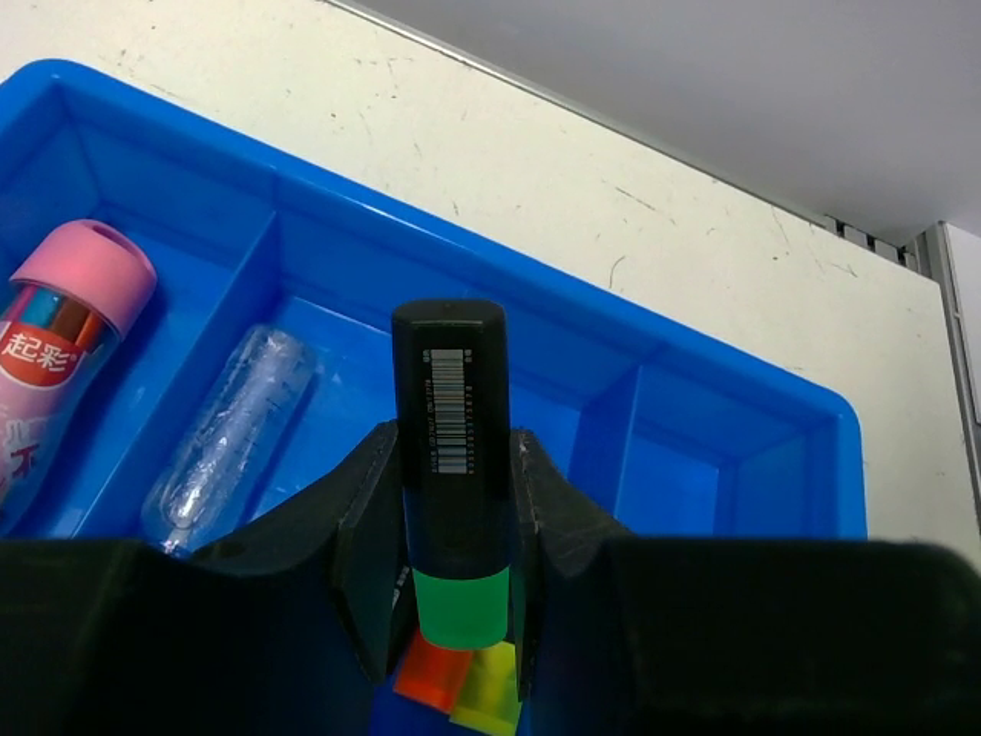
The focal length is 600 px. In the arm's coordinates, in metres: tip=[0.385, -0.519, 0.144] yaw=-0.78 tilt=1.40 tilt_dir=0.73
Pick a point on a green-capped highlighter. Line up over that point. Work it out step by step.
Green-capped highlighter: at (449, 445)
Spot straight below the gripper: (457, 441)
Offset right in the picture ≈ -0.004 m
Offset up in the picture ≈ -0.007 m
Picture right, in the arm's axes = (cos(yaw), sin(yaw)) = (cos(-0.78), sin(-0.78)) = (0.711, -0.703)
Picture up, in the arm's axes = (-sin(yaw), cos(yaw)) = (0.703, 0.711)
Move = offset right · picture right + offset up · picture up = -0.004 · (0.711, -0.703) + (-0.007) · (0.703, 0.711) = (-0.008, -0.002) m
New position = tip + move = (0.385, -0.519) + (-0.008, -0.002) = (0.377, -0.521) m
Length of the move = √((-0.008)² + (-0.002)²) = 0.008 m
Lined up before the move (within 0.02 m)? 0.008 < 0.02, so yes
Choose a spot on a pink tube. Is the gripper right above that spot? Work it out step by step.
Pink tube: at (62, 338)
Spot straight below the gripper: (457, 441)
Offset right in the picture ≈ -0.125 m
Offset up in the picture ≈ 0.055 m
Picture right, in the arm's axes = (cos(yaw), sin(yaw)) = (cos(-0.78), sin(-0.78)) = (0.711, -0.703)
Picture up, in the arm's axes = (-sin(yaw), cos(yaw)) = (0.703, 0.711)
Move = offset right · picture right + offset up · picture up = -0.125 · (0.711, -0.703) + 0.055 · (0.703, 0.711) = (-0.050, 0.127) m
New position = tip + move = (0.385, -0.519) + (-0.050, 0.127) = (0.335, -0.392) m
Length of the move = √((-0.050)² + 0.127²) = 0.136 m
Lined up (within 0.02 m)? 0.136 ≥ 0.02, so no
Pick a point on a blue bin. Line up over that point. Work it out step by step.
Blue bin: at (736, 384)
Spot straight below the gripper: (457, 441)
Offset right in the picture ≈ 0.135 m
Offset up in the picture ≈ 0.062 m
Picture right, in the arm's axes = (cos(yaw), sin(yaw)) = (cos(-0.78), sin(-0.78)) = (0.711, -0.703)
Picture up, in the arm's axes = (-sin(yaw), cos(yaw)) = (0.703, 0.711)
Move = offset right · picture right + offset up · picture up = 0.135 · (0.711, -0.703) + 0.062 · (0.703, 0.711) = (0.140, -0.051) m
New position = tip + move = (0.385, -0.519) + (0.140, -0.051) = (0.525, -0.570) m
Length of the move = √(0.140² + (-0.051)²) = 0.149 m
Lined up before the move (within 0.02 m)? 0.149 ≥ 0.02, so no
